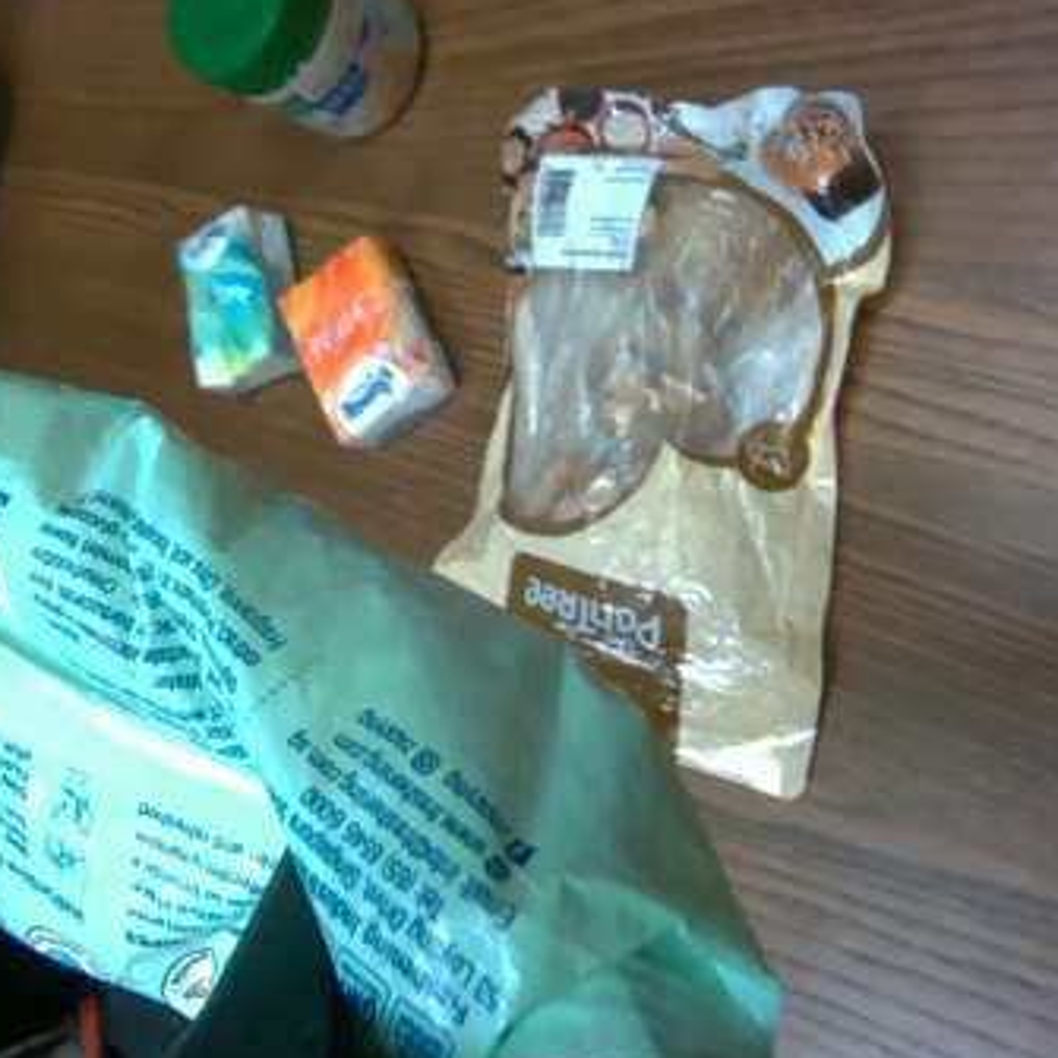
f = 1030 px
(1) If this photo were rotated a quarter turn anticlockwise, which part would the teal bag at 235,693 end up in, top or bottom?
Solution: Bottom
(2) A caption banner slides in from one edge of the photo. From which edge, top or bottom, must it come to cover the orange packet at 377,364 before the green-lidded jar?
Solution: Bottom
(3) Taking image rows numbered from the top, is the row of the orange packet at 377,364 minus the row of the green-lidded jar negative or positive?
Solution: Positive
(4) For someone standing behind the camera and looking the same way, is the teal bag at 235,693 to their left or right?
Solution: Left
